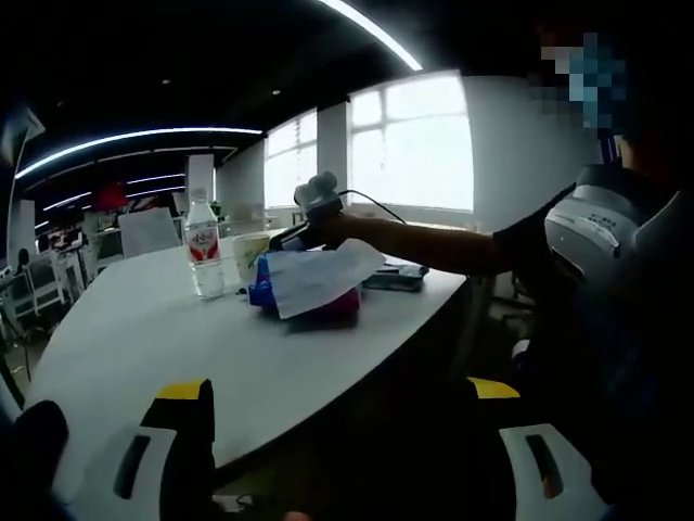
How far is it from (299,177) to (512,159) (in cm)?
366.2

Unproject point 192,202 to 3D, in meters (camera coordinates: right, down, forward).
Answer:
(-0.239, -0.116, 0.295)

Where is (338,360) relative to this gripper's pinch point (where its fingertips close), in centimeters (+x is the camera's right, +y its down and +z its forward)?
(-0.1, 2.6, 7.2)

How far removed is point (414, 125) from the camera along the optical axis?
7.745 ft

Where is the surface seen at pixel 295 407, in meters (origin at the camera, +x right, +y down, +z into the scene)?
(-0.034, 0.094, 0.142)

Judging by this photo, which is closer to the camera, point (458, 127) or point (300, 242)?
point (300, 242)

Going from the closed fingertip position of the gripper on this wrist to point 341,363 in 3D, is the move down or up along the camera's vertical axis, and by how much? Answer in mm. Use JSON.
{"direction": "down", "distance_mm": 27}

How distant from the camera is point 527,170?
1.527 m

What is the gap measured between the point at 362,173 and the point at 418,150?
957mm

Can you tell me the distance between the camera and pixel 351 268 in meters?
0.266

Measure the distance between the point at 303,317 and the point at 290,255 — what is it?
8.1 centimetres

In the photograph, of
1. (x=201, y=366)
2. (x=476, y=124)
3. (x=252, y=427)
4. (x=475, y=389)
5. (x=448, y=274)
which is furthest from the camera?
(x=476, y=124)

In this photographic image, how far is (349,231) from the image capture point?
14.87 inches

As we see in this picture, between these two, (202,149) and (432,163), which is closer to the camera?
(432,163)

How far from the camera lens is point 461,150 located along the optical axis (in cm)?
204.8

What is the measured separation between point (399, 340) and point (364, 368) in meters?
0.058

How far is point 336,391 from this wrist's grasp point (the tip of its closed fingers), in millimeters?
51

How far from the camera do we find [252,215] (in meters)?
2.991

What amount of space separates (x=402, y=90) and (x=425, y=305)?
332.7 cm

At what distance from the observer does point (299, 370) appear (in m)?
0.182

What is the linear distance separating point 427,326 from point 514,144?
2.497m

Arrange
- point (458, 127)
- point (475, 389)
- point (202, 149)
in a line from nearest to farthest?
point (475, 389) < point (458, 127) < point (202, 149)

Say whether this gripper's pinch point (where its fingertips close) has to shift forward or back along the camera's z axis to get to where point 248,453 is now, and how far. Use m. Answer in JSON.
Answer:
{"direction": "back", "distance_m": 0.025}

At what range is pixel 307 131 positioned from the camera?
12.356ft

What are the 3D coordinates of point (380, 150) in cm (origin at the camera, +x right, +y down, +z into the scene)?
(52.1, -174.4, 283.5)

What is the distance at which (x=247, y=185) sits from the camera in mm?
5210

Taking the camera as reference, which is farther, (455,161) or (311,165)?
(311,165)
